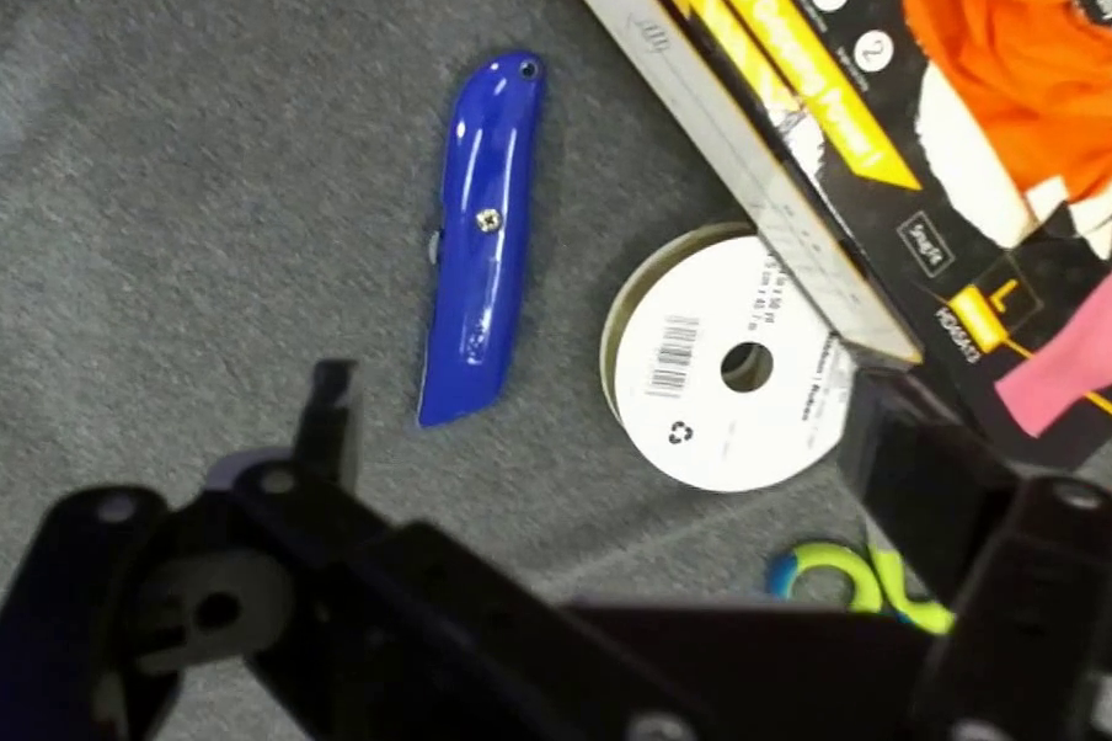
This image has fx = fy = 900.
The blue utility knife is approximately 1.3 in in width.
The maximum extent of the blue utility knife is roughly 5.2 in.
